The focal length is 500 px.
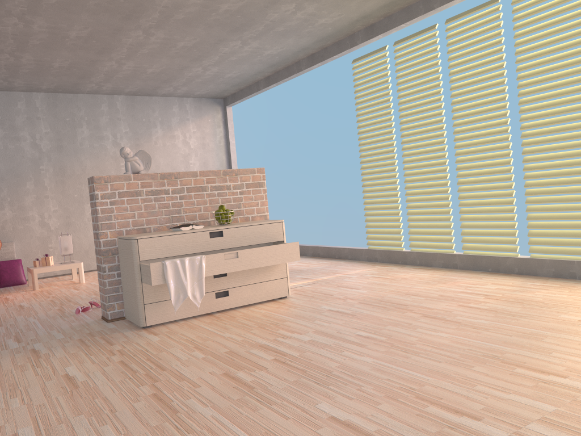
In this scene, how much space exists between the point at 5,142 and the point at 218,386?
226 inches

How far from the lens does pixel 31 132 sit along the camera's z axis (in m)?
6.64

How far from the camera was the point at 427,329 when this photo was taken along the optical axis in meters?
2.73

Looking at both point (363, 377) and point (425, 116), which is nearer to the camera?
point (363, 377)

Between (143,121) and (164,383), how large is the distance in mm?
5857

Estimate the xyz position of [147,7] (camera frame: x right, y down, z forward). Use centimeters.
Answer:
(-120, -176, 422)

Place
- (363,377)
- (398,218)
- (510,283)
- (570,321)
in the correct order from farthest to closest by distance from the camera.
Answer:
(398,218) → (510,283) → (570,321) → (363,377)

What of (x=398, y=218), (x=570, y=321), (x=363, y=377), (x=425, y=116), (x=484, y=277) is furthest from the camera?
(x=398, y=218)

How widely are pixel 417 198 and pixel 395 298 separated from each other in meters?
1.61

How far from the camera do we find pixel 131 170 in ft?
12.5

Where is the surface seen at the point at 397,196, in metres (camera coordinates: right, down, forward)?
(1.09, -0.22, 5.12)

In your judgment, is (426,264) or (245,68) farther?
(245,68)

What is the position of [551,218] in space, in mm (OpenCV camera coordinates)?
(1971, 2, 3796)

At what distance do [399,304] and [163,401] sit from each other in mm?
1827

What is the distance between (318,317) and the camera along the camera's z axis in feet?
10.6

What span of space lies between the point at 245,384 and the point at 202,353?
1.89ft

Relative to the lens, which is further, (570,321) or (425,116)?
(425,116)

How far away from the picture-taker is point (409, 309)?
10.5 feet

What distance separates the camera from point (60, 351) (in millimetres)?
2945

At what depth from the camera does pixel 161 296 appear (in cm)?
337

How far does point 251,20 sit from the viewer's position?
4.72 metres

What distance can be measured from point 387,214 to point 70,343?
331 centimetres

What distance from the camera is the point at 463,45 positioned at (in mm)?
4309
